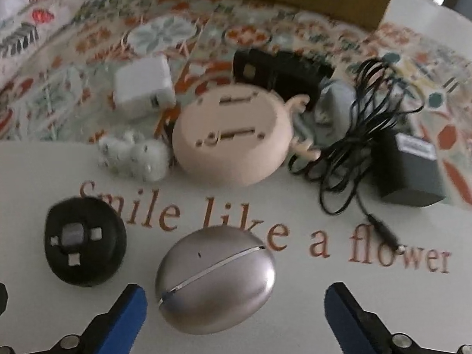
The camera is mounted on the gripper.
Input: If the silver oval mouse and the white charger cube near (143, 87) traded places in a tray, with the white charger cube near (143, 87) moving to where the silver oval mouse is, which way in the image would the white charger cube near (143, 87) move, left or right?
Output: right
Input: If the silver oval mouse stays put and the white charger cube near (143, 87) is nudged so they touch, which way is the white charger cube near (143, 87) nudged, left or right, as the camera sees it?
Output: right
